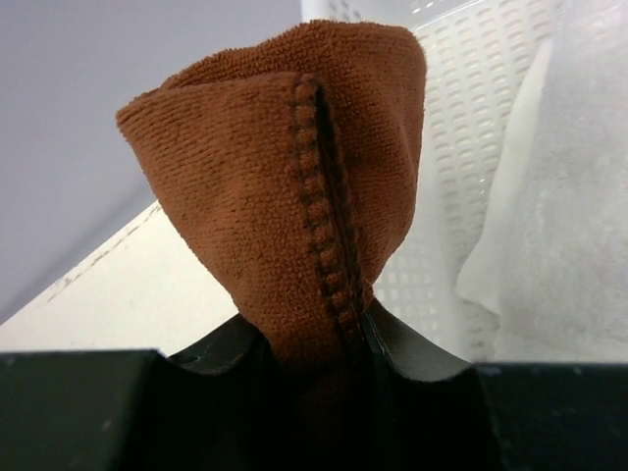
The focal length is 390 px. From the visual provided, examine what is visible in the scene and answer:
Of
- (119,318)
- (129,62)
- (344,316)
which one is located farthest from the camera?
(119,318)

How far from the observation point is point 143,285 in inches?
17.32

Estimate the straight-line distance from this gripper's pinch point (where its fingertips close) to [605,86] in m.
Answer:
0.150

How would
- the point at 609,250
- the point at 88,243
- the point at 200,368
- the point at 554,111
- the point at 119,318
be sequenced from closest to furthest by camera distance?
the point at 200,368
the point at 609,250
the point at 554,111
the point at 119,318
the point at 88,243

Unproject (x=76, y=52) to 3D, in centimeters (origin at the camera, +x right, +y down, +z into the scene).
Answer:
(-18.0, -13.9, 27.9)

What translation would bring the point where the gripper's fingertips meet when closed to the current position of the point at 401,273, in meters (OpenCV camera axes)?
(0.060, 0.005, 0.136)

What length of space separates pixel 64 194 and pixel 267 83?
0.420 meters

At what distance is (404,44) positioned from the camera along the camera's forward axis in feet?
0.330

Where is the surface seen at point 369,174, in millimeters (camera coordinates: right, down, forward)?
(12, -17, 97)

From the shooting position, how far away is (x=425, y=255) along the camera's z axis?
10.81 inches

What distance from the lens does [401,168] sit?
10.2 centimetres

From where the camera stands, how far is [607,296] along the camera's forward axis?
0.492ft

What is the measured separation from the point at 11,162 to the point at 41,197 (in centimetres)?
6.0

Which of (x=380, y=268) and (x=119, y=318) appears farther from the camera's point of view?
(x=119, y=318)

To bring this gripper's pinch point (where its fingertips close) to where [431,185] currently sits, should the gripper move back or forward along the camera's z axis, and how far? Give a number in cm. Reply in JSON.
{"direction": "forward", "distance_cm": 13.1}

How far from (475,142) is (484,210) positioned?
0.165 ft

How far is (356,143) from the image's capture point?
0.093 meters

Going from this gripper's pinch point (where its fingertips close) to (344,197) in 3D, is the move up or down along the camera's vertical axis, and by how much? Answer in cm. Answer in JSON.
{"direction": "up", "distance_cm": 2.8}

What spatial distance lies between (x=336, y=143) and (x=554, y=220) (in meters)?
0.132

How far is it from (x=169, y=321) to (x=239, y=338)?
0.358 metres

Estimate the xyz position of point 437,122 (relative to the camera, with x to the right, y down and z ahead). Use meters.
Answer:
(0.086, -0.090, 0.288)

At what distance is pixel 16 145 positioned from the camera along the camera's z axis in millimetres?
330

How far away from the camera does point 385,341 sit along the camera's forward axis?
0.281 feet

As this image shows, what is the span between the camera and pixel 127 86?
1.051 ft

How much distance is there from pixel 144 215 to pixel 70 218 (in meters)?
0.082

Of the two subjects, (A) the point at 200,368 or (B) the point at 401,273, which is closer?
(A) the point at 200,368

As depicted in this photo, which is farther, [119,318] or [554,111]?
[119,318]
